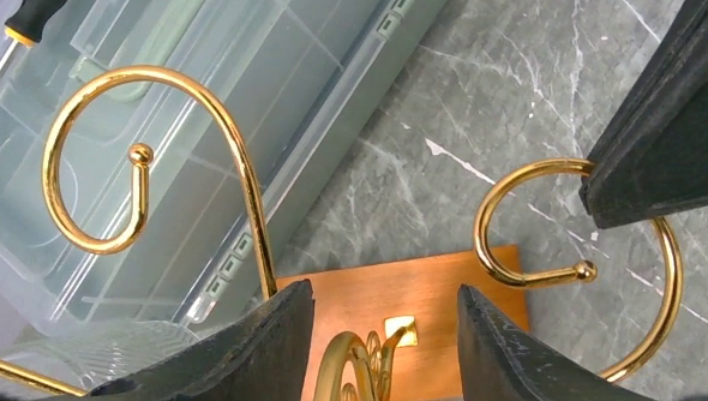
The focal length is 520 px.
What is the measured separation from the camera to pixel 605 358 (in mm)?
403

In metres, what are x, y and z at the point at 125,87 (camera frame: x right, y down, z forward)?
(-0.143, -0.071, 0.346)

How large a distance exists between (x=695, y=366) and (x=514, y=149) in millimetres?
234

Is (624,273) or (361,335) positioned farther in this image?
(361,335)

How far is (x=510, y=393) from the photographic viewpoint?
0.242ft

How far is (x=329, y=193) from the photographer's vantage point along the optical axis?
0.516 metres

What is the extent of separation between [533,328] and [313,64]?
0.279 m

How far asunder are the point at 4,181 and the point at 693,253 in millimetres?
515

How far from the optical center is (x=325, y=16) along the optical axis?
0.366 metres

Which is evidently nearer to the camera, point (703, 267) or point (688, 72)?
point (688, 72)

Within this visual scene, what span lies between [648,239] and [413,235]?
0.666ft

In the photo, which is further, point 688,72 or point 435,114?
point 435,114

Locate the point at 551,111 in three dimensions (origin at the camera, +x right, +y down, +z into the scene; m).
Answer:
(0.178, -0.080, 0.456)

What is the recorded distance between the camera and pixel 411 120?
0.501m

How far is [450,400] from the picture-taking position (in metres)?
0.441

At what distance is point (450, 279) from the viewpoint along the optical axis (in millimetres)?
442

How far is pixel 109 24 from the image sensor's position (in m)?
0.356
